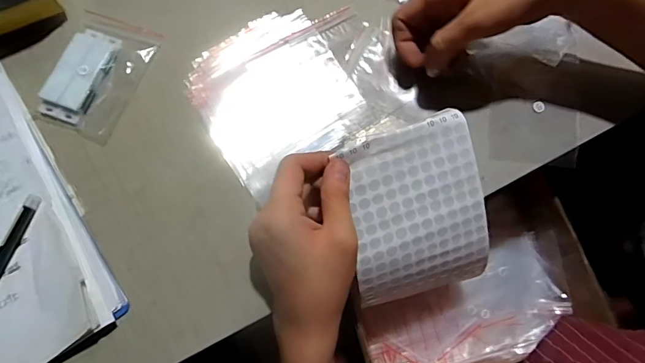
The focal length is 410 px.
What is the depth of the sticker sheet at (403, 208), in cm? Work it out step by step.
Edge pixels: (399, 129), (432, 289)
Physical size ≈ 14.2 cm
Size in the image = sqrt((432 - 399)^2 + (289 - 129)^2) = 163 px
Depth = focal length * physical size / size in the image = 410 * 14.2 / 163 = 35.7 cm
